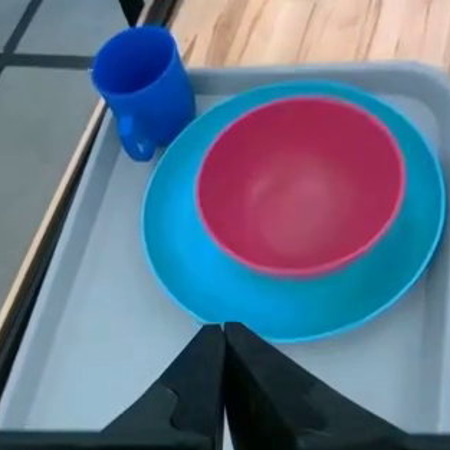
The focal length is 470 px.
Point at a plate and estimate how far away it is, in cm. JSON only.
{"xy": [292, 309], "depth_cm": 38.8}
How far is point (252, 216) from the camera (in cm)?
40.6
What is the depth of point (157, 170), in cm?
45.8
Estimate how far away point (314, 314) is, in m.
0.376
